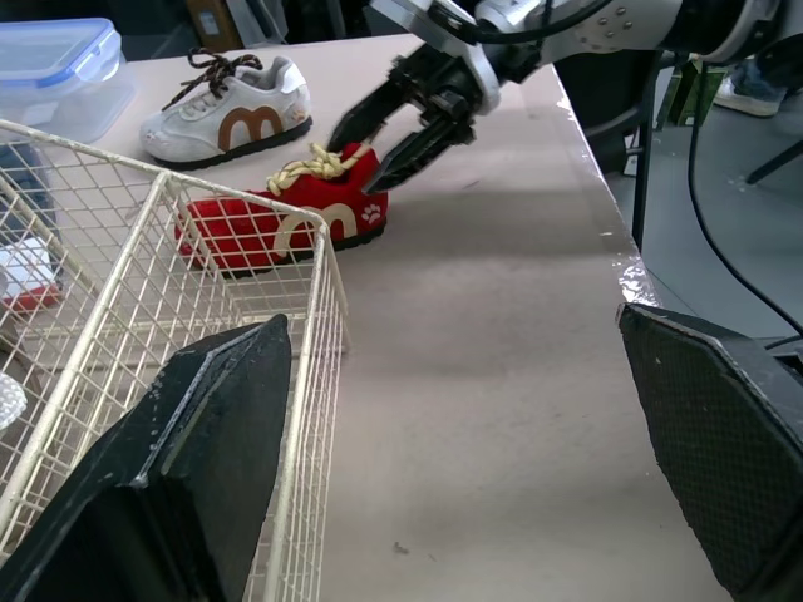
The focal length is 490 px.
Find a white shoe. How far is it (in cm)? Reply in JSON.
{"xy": [252, 109], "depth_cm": 43.3}
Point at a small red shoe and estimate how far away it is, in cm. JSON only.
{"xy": [355, 222], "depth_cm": 35.5}
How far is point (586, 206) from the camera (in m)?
0.38
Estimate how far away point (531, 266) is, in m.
0.34
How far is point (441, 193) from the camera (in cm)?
40.3
